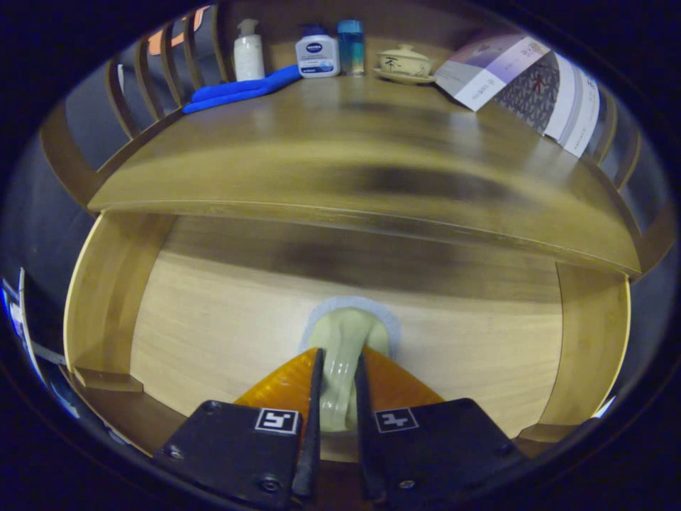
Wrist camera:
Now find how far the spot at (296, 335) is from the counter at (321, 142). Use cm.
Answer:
16.2
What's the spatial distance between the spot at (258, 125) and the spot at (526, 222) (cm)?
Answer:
18.0
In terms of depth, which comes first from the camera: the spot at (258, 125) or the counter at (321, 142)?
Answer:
counter at (321, 142)
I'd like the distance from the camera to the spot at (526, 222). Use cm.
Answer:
8.0
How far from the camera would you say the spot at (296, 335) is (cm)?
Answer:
17.5
